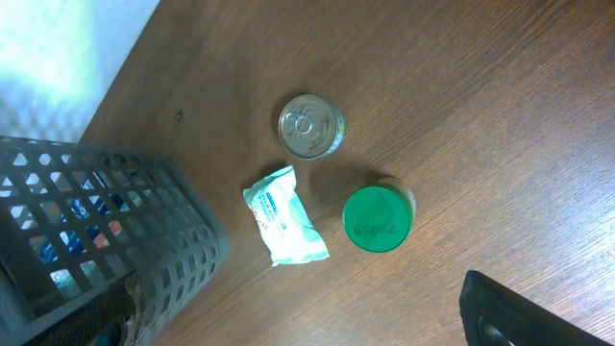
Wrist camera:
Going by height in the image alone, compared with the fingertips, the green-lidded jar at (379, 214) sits higher.
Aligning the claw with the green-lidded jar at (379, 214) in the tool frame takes 7 cm to the right and 9 cm down.
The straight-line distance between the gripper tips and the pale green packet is 29 cm.
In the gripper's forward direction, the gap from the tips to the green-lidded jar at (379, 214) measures 18 cm.
